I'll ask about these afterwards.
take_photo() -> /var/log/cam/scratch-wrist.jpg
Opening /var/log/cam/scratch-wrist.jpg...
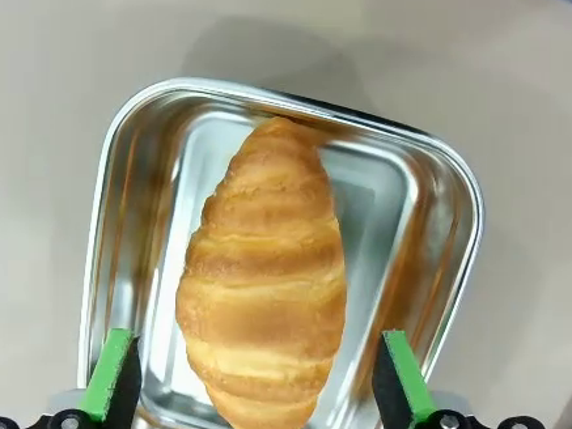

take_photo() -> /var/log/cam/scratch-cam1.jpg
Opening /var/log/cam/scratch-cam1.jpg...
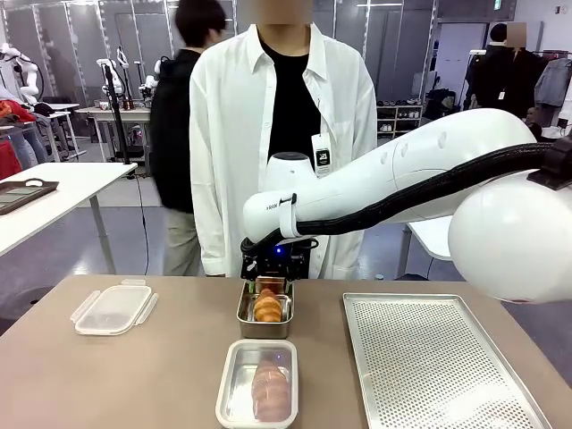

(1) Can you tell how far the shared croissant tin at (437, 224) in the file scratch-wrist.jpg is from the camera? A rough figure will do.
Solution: ~17 centimeters
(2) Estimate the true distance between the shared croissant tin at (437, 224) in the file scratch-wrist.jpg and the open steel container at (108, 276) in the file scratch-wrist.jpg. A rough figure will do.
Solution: ~13 centimeters
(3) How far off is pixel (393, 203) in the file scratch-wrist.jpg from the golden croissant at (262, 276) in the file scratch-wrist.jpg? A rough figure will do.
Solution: ~7 centimeters
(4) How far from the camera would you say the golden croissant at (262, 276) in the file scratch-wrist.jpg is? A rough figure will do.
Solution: ~17 centimeters
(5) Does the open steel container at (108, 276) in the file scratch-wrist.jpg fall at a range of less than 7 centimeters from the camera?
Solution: no
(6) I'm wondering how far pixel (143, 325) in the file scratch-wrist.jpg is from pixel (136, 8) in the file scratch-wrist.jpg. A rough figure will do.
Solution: ~15 centimeters
